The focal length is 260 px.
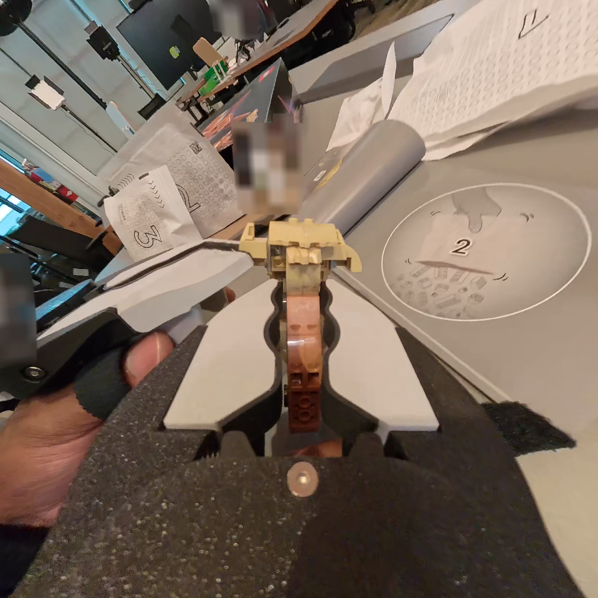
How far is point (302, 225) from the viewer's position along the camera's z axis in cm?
12.7

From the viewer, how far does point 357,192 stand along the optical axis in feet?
0.70

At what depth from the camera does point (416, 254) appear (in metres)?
0.18

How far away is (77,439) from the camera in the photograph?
12.1cm

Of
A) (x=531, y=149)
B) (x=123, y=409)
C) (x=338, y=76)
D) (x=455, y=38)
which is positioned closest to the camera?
(x=123, y=409)

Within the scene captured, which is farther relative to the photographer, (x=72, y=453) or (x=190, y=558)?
(x=72, y=453)

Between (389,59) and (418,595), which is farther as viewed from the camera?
(389,59)

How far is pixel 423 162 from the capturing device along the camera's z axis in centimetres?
22.6

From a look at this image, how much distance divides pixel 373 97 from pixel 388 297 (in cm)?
26.2

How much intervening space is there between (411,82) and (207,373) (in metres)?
0.37

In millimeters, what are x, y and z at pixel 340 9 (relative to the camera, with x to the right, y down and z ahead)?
(316, -2197, 1975)

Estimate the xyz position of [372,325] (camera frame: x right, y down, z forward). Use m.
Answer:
(0.027, 0.010, 0.095)

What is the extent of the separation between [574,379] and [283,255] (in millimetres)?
137

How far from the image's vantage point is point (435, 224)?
0.19 meters

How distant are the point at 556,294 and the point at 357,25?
533.3 cm

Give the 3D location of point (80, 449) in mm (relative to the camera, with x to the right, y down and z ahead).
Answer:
(-103, 71, 123)

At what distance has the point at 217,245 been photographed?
0.13 metres

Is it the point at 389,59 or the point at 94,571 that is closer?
the point at 94,571

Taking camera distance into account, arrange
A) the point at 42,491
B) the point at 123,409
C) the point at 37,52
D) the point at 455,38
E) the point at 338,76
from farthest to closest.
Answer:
the point at 37,52, the point at 338,76, the point at 455,38, the point at 42,491, the point at 123,409

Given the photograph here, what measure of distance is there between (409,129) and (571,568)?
259 millimetres

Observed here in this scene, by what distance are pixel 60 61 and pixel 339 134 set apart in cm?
338.9

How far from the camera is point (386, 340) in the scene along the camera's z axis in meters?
0.09

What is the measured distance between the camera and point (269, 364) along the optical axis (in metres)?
0.08
